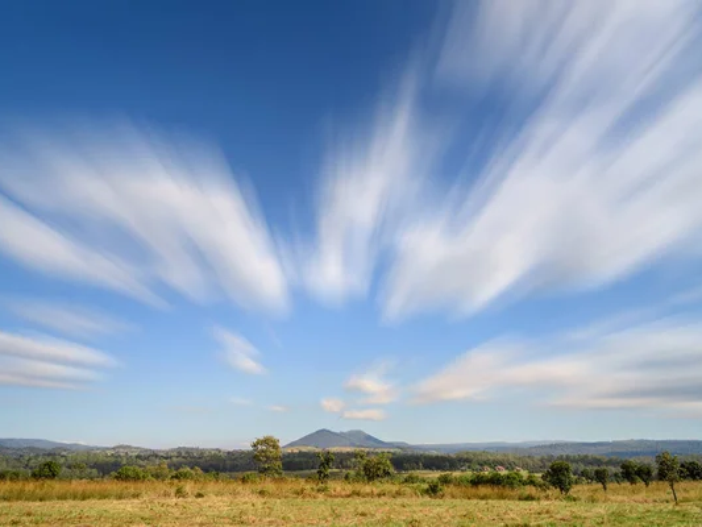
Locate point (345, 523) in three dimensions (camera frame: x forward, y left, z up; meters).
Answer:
(17.35, 0.22, -10.59)

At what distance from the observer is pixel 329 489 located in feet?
98.8

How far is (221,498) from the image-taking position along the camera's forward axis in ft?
86.5

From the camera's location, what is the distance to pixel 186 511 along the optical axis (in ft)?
66.5

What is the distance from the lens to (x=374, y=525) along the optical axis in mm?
16747

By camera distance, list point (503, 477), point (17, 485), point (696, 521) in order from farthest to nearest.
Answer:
1. point (503, 477)
2. point (17, 485)
3. point (696, 521)

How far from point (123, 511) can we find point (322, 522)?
29.8ft

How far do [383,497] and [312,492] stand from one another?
4.84 metres

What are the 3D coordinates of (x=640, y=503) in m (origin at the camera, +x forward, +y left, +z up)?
(26.20, -17.31, -14.65)

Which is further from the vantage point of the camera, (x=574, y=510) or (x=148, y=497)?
(x=148, y=497)

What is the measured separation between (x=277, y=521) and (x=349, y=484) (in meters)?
15.4

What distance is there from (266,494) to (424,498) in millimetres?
10390

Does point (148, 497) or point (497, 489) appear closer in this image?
point (148, 497)

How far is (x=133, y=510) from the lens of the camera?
1981cm

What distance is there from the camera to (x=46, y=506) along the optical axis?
20.5 m

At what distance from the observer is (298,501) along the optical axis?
2577 centimetres

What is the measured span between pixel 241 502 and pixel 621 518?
18673 millimetres

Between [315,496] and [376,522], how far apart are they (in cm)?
1209

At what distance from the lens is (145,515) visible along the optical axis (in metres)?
18.5

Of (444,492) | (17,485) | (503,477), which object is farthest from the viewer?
(503,477)

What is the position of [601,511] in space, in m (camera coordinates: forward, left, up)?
(20.21, -11.55, -11.69)

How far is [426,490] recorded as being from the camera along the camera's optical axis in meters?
30.9

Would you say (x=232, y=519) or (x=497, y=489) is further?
(x=497, y=489)
